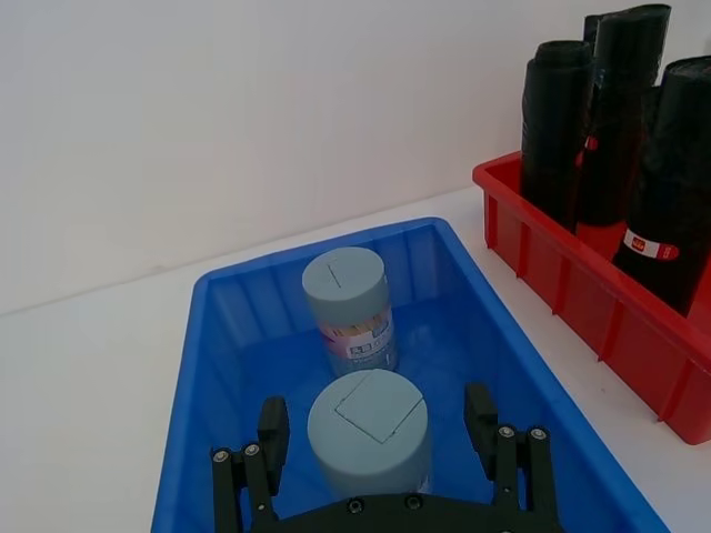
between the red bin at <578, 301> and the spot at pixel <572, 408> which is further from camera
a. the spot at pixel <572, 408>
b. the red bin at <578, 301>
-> b
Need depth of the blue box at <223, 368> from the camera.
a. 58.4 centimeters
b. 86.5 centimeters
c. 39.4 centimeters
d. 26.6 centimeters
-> d
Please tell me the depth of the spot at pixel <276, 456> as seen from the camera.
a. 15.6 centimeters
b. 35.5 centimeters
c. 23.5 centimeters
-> a
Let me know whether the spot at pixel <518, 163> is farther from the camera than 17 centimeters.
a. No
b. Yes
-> b
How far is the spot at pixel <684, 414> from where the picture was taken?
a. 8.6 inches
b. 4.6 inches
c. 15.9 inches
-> a
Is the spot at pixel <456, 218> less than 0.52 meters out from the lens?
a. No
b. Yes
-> b
